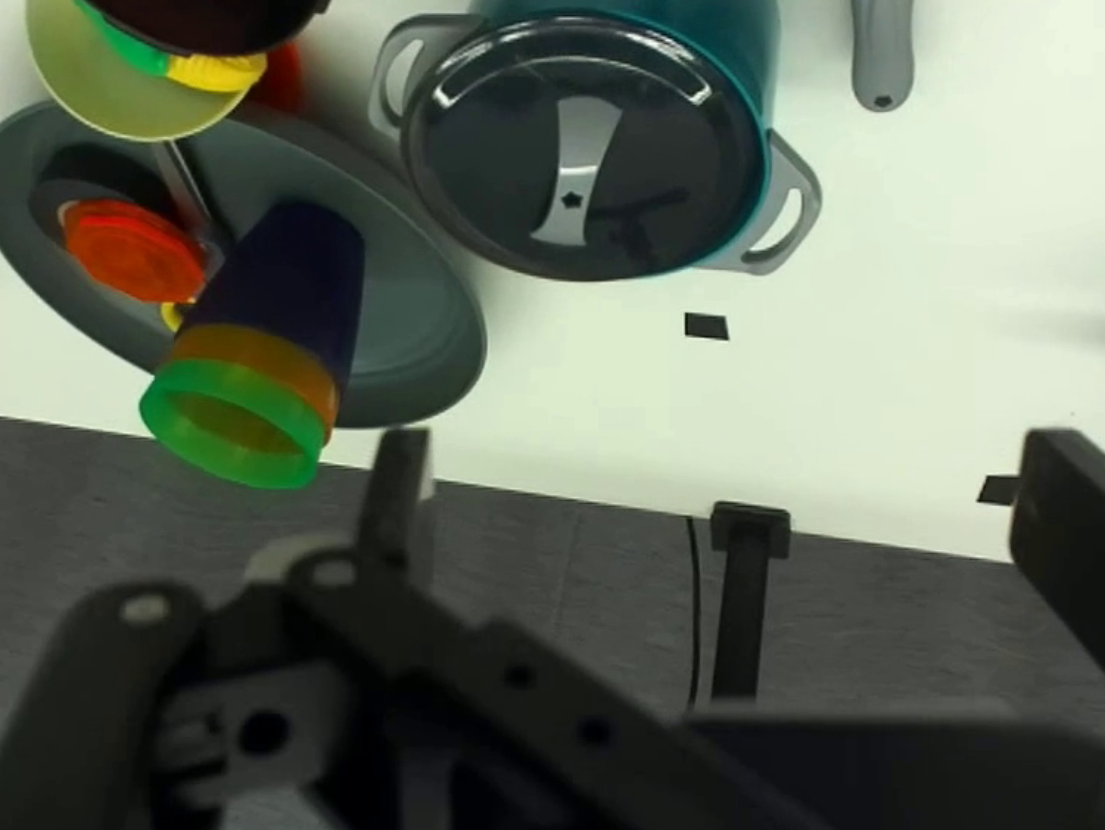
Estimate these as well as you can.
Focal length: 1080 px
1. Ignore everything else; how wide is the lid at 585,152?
111 mm.
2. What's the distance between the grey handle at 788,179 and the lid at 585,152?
65 mm.
